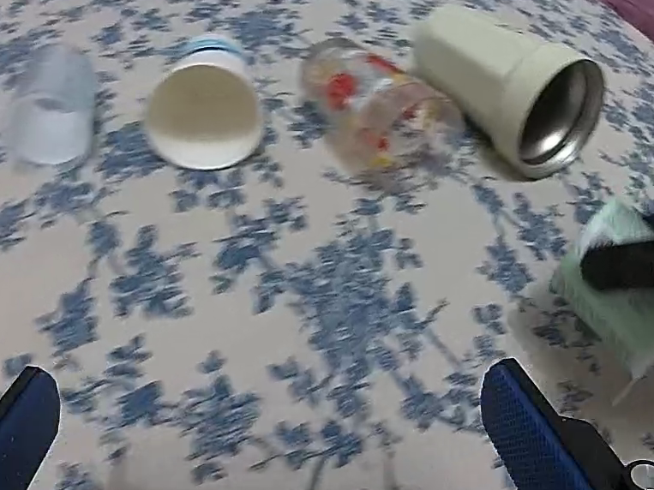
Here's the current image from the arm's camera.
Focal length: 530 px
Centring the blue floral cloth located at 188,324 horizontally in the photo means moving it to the right.
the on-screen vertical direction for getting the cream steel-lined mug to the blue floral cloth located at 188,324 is down
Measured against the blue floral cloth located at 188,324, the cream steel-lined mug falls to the right in the image.
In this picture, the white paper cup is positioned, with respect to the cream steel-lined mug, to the left.
